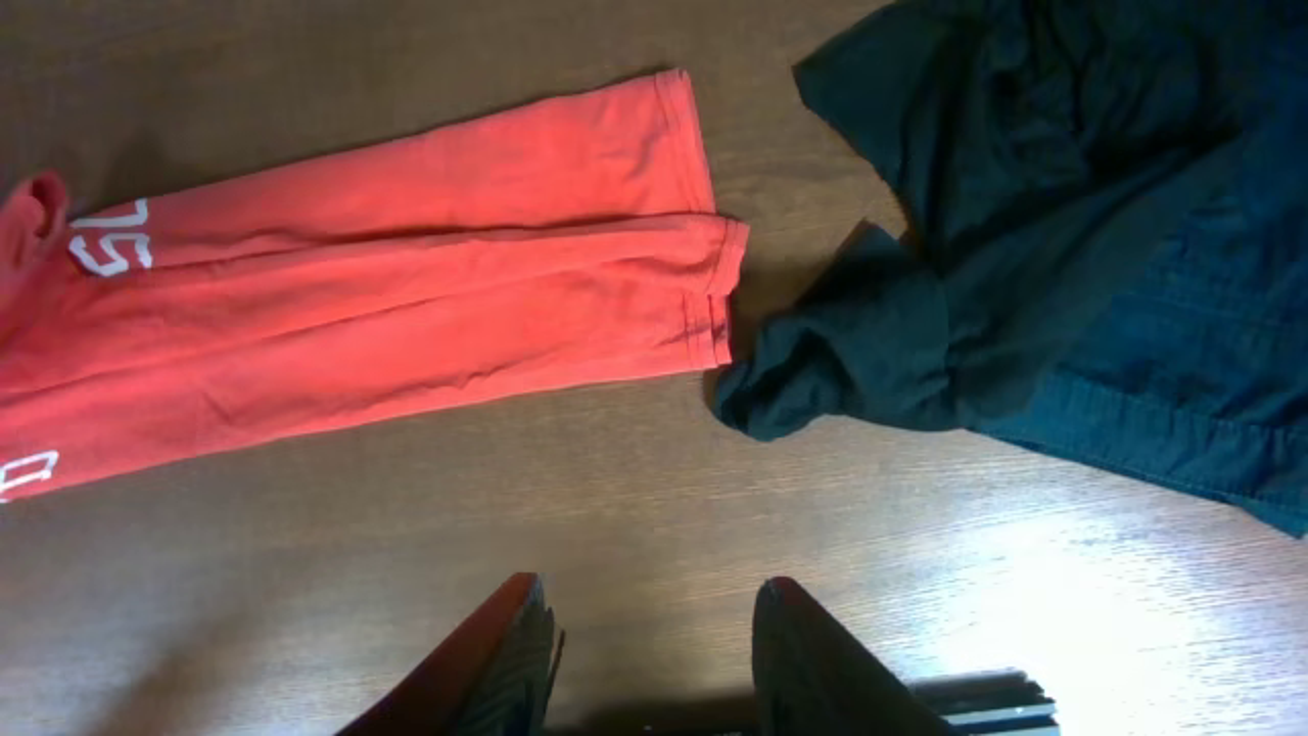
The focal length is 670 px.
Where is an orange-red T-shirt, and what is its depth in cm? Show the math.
Location: (487, 258)
Endpoints: (334, 156), (383, 417)
Size in the image = sqrt((383 - 334)^2 + (417 - 156)^2) = 266 px
True size ≈ 16.9 cm
Depth = focal length * true size / size in the image = 670 * 16.9 / 266 = 42.6 cm
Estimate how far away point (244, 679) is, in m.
0.439
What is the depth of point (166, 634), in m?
0.445
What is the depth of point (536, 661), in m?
0.091
